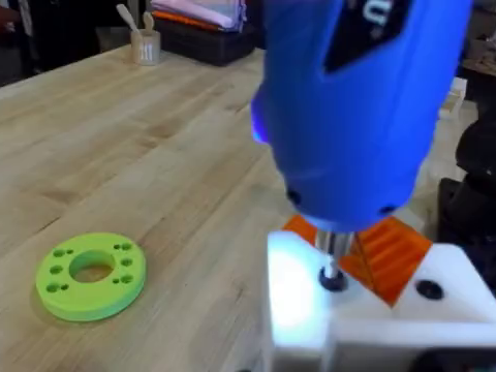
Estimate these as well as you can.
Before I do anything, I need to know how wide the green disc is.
86 mm
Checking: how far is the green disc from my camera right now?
293 mm
